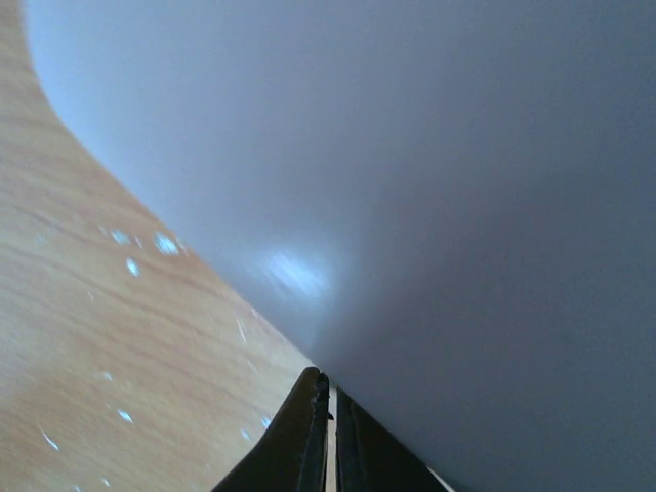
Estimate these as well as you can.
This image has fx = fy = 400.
[request] Looking at this photo, what's the depth of the spot at pixel (280, 106)? (Unit: cm) Roughly is fine. Spell it out.
[reply] Seven centimetres
[request] Looking at this photo, what's the depth of the spot at pixel (340, 68)? (Unit: cm) Roughly is fine. Spell it out.
[reply] Six centimetres
[request] Looking at this photo, what's the depth of the spot at pixel (94, 16)? (Unit: cm) Roughly is fine. Spell it out.
[reply] Eight centimetres
[request] Looking at this photo, what's the depth of the spot at pixel (113, 417)? (Unit: cm) Roughly is fine. Spell it out.
[reply] Fifteen centimetres
[request] Looking at this photo, what's the depth of the spot at pixel (521, 377)? (Unit: cm) Roughly is fine. Spell it out.
[reply] Seven centimetres
[request] Looking at this photo, what's the depth of the spot at pixel (196, 57)? (Unit: cm) Roughly is fine. Spell it out.
[reply] Seven centimetres
[request] The spot at pixel (133, 268) — depth? (Unit: cm) Roughly is fine. Spell it out.
[reply] Eleven centimetres
